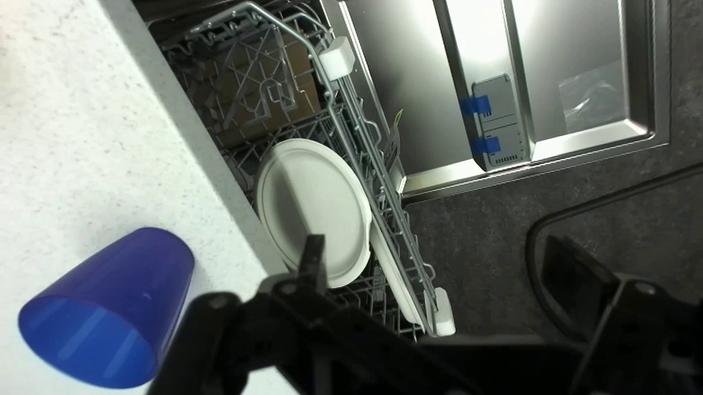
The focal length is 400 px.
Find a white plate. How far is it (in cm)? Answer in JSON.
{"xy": [311, 202], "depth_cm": 46.9}
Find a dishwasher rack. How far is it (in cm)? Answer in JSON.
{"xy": [238, 30], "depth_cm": 38.0}
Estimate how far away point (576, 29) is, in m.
0.779
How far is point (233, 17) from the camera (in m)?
0.336
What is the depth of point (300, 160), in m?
0.454
